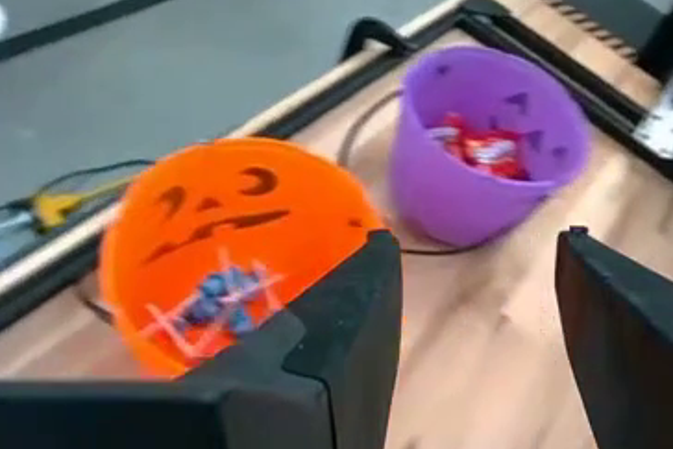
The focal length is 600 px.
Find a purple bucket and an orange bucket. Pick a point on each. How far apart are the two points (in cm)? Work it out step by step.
Purple bucket: pixel (464, 204), depth: about 51.6 cm
Orange bucket: pixel (246, 204), depth: about 47.7 cm
Offset across the image: about 17.6 cm
Depth offset = 51.6 - 47.7 = 3.9 cm
Straight-line distance = sqrt(offset across the image^2 + depth offset^2) = sqrt(17.6^2 + 3.9^2) = 18.0 cm
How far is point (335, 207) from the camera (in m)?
0.455
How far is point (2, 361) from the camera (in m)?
0.412
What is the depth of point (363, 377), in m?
0.072
